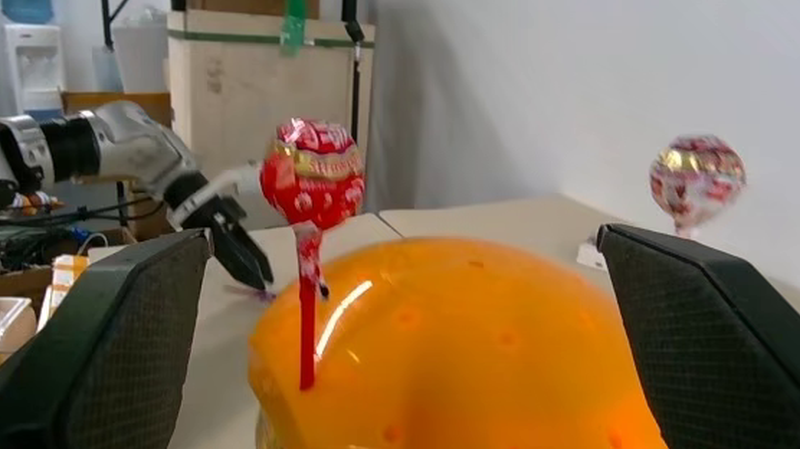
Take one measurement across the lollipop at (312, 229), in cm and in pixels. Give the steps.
Real size ≈ 7.5 cm
Edges: (312, 121), (312, 386)
Size in the image = 386 − 121 = 265 px
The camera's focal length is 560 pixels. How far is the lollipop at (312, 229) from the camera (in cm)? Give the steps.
Depth = focal length × real size / size in the image = 560 × 7.5 / 265 = 15.8 cm
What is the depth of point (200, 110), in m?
0.982
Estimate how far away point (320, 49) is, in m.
1.011
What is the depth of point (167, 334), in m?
0.081
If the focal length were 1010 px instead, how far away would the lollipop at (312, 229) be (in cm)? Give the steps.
Depth = focal length × real size / size in the image = 1010 × 7.5 / 265 = 28.6 cm
